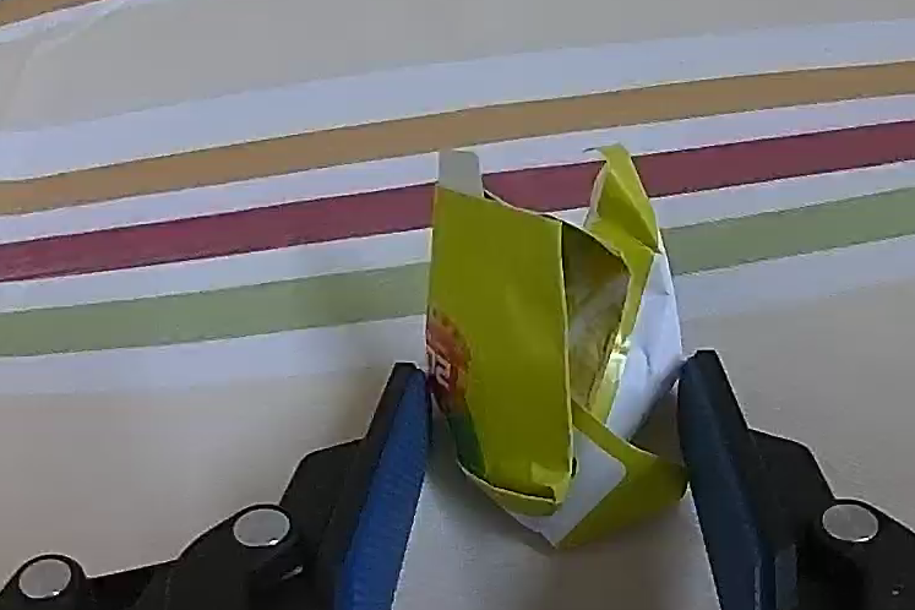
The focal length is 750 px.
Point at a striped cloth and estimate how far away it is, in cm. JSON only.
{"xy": [49, 272], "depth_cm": 14.0}
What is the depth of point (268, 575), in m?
0.07
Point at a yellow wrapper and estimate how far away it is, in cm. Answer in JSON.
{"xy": [553, 327], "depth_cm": 10.2}
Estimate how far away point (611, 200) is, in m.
0.12
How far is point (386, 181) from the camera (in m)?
0.16
